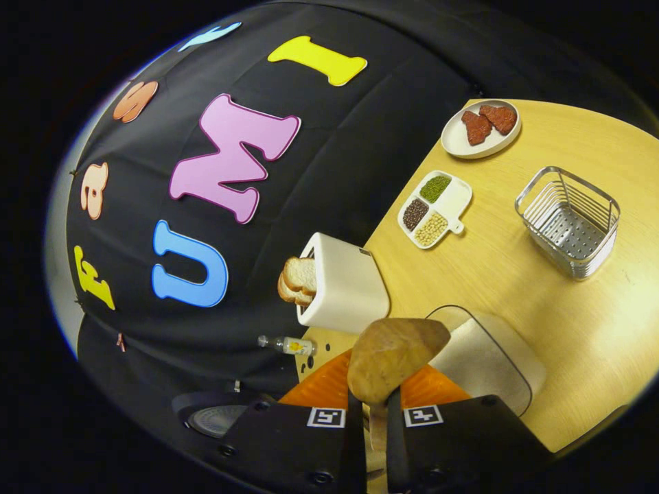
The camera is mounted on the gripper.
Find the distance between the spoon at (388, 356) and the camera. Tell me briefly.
It's 8.1 centimeters away.
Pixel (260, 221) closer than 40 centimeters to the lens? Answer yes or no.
no
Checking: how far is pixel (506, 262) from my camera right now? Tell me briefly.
22.7 centimeters, roughly.
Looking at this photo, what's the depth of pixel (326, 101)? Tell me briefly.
I'd say 50.5 centimeters.
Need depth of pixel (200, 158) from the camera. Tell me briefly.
The depth is 50.7 centimeters.
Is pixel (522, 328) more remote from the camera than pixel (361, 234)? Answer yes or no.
no
